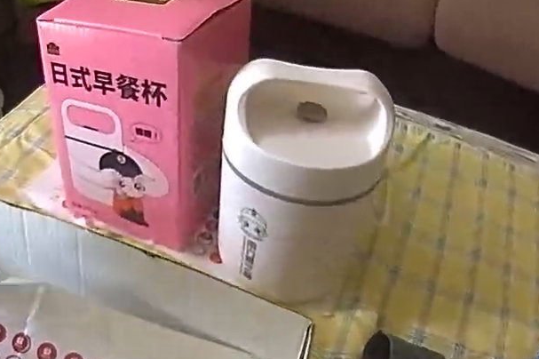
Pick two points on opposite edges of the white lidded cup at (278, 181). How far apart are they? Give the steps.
Physical span ~ 8.4 cm
Endpoints: (221, 174), (374, 193)
Span in pixels = sqrt((374 - 221)**2 + (193 - 174)**2) = 154 px
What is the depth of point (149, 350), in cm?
30.6
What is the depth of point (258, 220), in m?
0.297
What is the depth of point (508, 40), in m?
0.795
